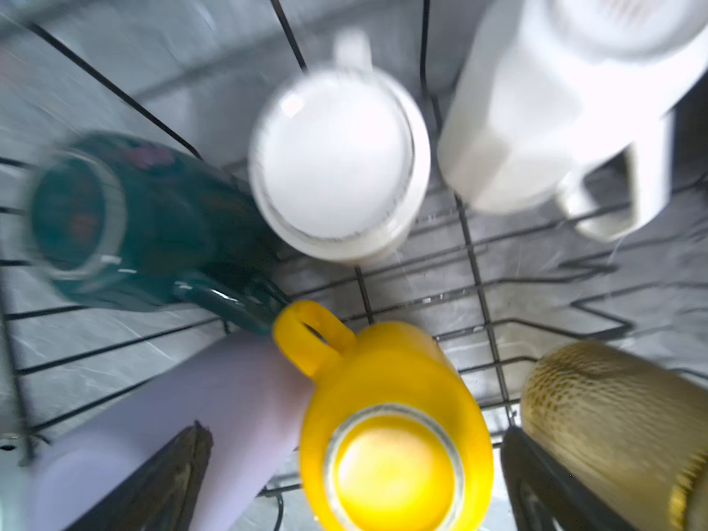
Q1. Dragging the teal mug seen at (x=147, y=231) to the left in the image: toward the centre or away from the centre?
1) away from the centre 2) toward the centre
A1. 1

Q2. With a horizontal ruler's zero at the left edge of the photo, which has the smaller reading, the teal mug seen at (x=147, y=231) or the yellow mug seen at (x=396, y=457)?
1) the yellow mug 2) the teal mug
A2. 2

